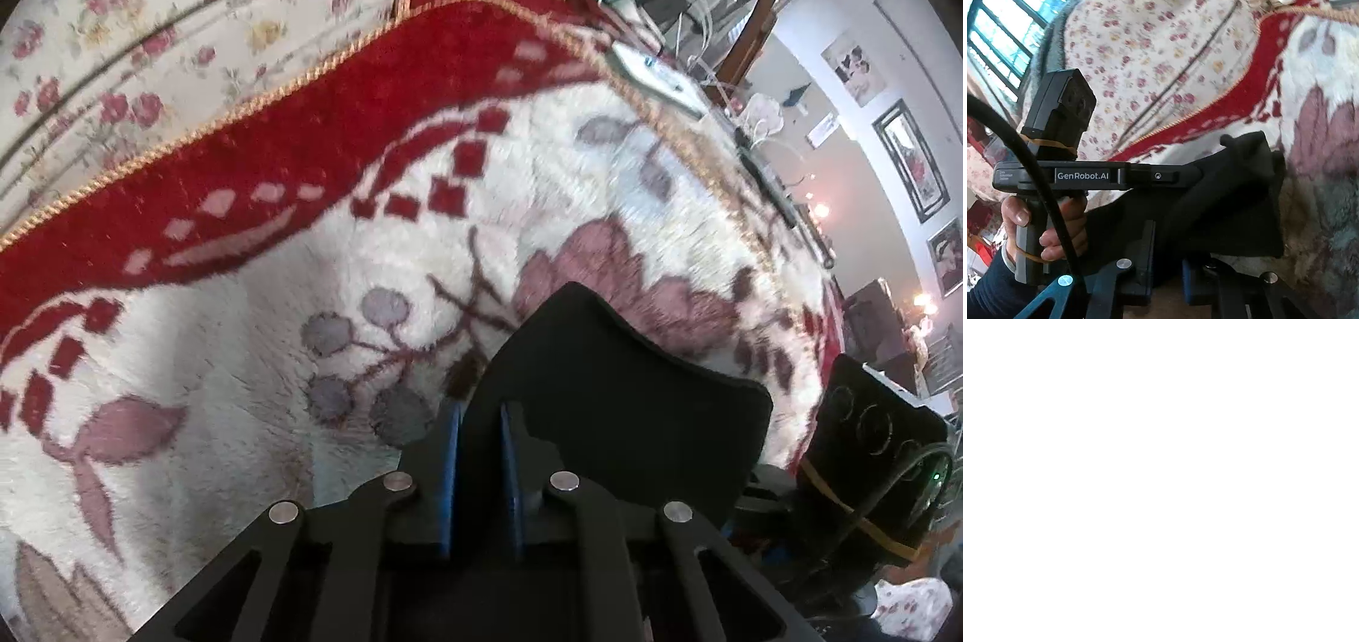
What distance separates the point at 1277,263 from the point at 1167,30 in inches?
20.42

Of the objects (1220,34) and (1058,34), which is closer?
(1220,34)

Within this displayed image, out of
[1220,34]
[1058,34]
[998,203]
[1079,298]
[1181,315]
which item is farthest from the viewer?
[998,203]

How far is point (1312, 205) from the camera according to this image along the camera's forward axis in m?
0.103

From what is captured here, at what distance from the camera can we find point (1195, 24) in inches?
14.13

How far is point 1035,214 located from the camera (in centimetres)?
13.2

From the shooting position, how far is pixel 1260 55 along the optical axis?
0.862ft

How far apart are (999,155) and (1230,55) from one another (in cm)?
143.9

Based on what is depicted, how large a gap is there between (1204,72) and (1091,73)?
377mm

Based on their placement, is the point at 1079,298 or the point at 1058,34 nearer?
the point at 1079,298

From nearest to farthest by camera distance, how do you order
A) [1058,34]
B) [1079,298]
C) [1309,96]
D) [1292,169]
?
[1079,298]
[1309,96]
[1292,169]
[1058,34]

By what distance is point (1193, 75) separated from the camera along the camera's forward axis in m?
0.387

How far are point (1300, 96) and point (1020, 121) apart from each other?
146.5cm

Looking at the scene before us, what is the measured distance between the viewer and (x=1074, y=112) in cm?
16.2

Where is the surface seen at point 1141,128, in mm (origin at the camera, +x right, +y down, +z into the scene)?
(-55, -83, 497)

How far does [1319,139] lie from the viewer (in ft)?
0.352

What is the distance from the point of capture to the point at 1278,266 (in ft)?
0.325

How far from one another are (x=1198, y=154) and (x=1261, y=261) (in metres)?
0.171

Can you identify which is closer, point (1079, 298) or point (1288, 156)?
point (1079, 298)

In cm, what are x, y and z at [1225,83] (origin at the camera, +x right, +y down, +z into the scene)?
(12.9, -16.2, 36.3)

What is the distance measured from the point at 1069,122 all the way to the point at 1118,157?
0.353 meters

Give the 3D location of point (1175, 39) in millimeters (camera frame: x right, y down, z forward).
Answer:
(31, -289, 394)

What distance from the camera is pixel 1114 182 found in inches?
4.78
